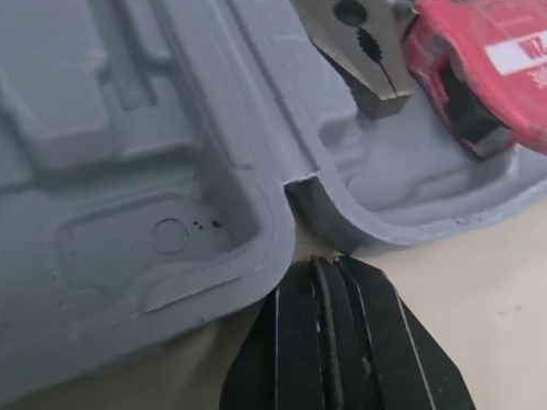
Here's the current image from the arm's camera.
| measured depth of the point at (250, 278) | 7 centimeters. |
| depth of the point at (205, 202) | 9 centimeters. |
| the point at (176, 385) to the point at (219, 211) dist | 4 centimeters. |
| camera-nearest of the point at (251, 161) and the point at (478, 92) | The point at (251, 161). |
| the point at (176, 385) z distance from camera | 9 centimeters. |
